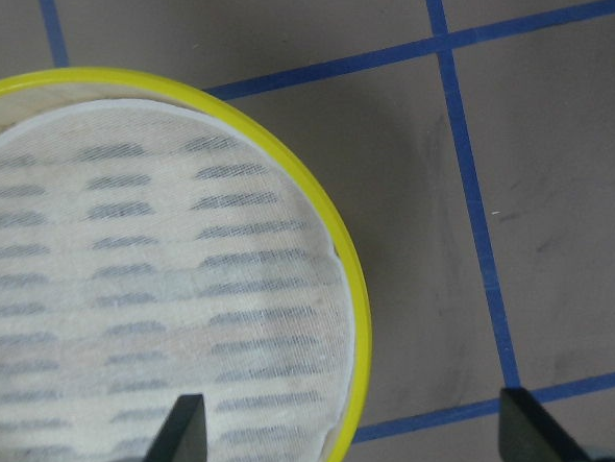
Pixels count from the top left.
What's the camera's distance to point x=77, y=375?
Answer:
9.0 inches
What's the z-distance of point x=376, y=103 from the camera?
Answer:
12.0 inches
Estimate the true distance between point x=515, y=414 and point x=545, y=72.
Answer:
9.7 inches
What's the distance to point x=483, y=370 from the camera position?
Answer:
12.4 inches
